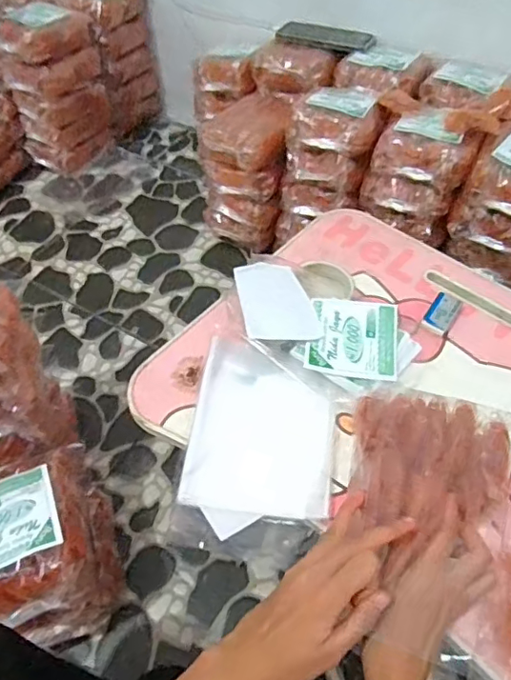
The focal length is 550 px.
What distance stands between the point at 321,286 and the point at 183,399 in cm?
20.5

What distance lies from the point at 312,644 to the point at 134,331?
629 millimetres

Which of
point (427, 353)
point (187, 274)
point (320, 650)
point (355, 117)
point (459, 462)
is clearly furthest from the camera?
point (187, 274)

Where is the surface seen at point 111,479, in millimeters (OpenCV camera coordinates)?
(-198, 192, 749)

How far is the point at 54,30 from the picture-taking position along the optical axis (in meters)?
0.924

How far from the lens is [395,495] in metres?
0.431

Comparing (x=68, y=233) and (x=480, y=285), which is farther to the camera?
(x=68, y=233)

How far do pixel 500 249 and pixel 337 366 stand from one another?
35.2cm

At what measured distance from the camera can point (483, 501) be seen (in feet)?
1.429

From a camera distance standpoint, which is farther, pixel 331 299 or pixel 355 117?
pixel 355 117

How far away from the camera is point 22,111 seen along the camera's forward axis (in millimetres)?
1027

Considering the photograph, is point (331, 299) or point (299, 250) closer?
point (331, 299)

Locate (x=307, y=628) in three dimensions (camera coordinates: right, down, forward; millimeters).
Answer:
(34, 188, 355)

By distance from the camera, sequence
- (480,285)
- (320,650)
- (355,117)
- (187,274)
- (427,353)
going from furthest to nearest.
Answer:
1. (187,274)
2. (355,117)
3. (480,285)
4. (427,353)
5. (320,650)

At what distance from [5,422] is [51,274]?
456 mm

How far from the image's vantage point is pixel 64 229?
102.3 cm

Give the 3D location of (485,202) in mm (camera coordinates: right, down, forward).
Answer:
(299, -179, 708)

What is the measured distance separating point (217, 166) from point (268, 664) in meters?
0.727

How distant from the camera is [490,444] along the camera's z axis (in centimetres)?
45.7

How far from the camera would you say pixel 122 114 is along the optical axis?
3.723 ft

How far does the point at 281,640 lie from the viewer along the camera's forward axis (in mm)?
354

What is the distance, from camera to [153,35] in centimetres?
109.9

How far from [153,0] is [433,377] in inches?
36.59
